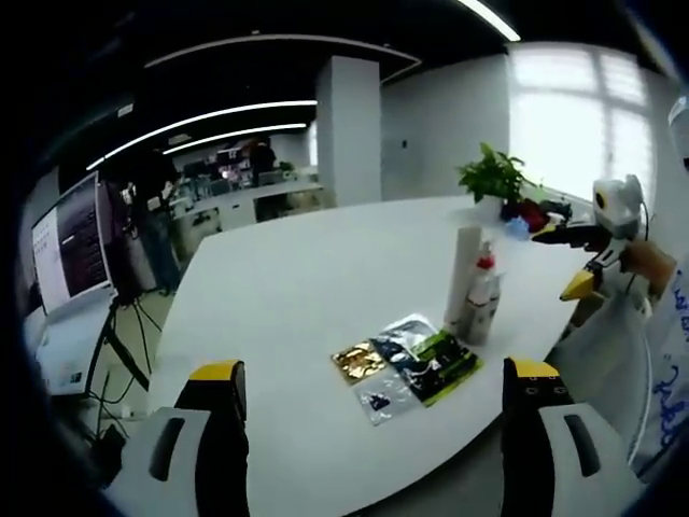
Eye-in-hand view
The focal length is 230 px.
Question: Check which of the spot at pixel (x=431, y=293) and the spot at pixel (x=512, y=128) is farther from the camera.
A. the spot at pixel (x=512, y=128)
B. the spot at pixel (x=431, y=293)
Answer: A. the spot at pixel (x=512, y=128)

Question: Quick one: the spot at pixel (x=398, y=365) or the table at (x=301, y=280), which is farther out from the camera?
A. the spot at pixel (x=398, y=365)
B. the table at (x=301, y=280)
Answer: B. the table at (x=301, y=280)

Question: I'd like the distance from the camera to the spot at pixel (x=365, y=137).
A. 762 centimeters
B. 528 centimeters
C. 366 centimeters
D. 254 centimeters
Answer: D. 254 centimeters

